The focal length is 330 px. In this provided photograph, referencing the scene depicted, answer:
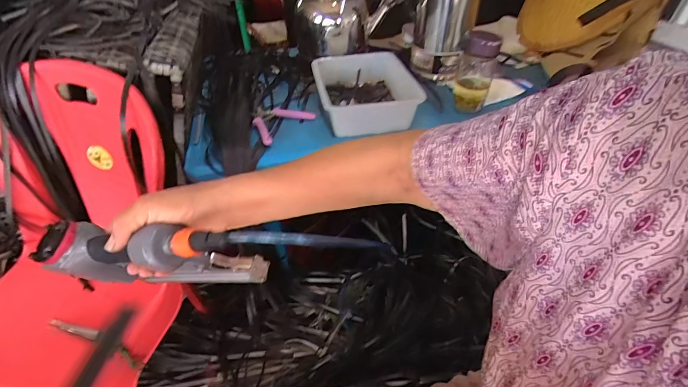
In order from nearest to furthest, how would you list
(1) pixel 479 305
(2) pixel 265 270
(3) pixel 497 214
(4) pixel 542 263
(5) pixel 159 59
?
(4) pixel 542 263
(3) pixel 497 214
(2) pixel 265 270
(5) pixel 159 59
(1) pixel 479 305

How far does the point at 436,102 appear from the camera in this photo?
0.809 meters

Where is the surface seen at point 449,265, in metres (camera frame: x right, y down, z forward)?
(0.306, 0.210, 0.971)

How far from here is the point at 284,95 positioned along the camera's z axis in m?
0.847

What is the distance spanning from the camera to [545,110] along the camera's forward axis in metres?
0.219

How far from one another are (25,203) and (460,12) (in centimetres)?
100.1

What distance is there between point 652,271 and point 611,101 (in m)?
0.092

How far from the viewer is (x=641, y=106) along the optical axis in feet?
0.559

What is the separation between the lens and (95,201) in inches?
27.10

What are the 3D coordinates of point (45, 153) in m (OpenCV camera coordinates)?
(-0.561, -0.075, 0.630)

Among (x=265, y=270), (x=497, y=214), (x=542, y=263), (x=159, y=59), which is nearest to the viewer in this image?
(x=542, y=263)

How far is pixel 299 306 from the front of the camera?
885mm

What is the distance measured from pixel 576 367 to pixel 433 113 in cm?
67.0

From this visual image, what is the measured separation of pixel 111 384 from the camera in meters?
0.536

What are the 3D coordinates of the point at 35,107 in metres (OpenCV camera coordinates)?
(-0.543, -0.152, 0.590)

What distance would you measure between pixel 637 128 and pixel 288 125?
0.646 m

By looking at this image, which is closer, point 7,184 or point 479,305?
point 7,184

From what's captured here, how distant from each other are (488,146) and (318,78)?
54.5 cm

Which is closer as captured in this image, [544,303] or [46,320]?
[544,303]

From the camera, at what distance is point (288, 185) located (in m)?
0.362

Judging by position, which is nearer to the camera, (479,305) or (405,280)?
(479,305)

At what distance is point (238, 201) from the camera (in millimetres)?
361

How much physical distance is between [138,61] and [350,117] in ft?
1.241
